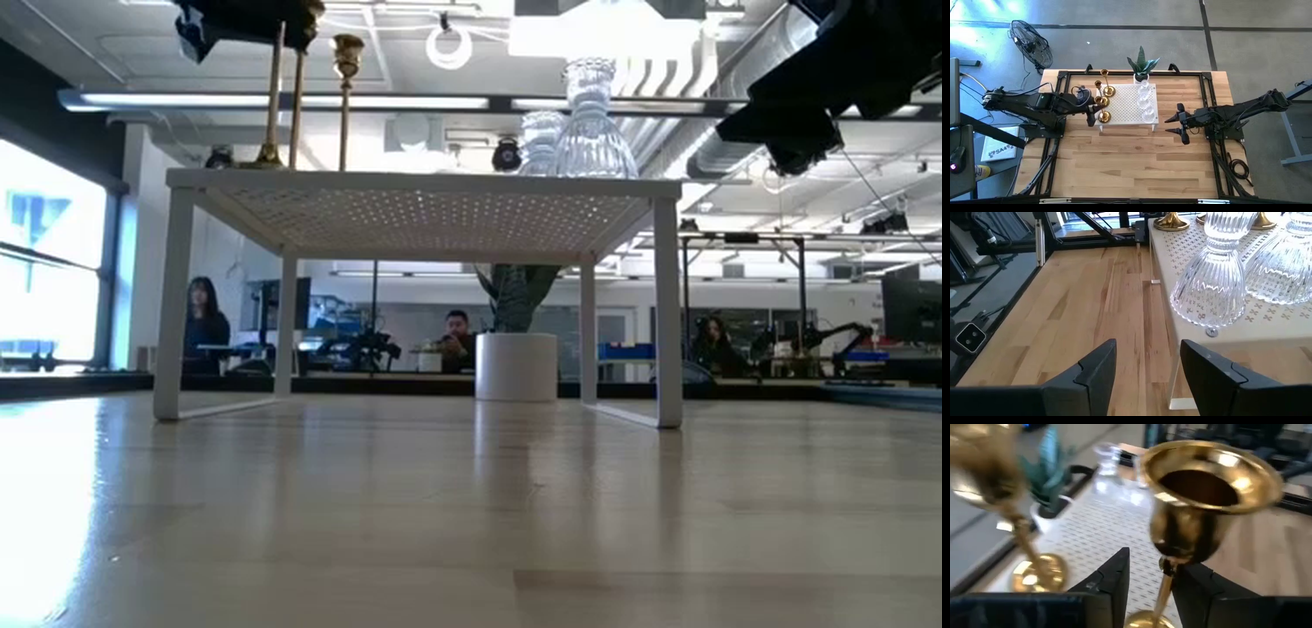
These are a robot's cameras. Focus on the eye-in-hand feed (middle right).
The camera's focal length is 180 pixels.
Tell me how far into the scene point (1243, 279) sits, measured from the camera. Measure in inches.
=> 5.9 in
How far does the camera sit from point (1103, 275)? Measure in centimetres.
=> 51.8 cm
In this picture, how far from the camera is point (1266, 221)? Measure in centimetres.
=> 29.5 cm
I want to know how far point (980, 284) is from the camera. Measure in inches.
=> 83.5 in
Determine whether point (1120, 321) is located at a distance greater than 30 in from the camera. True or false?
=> false
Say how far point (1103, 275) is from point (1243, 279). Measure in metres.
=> 0.417 m
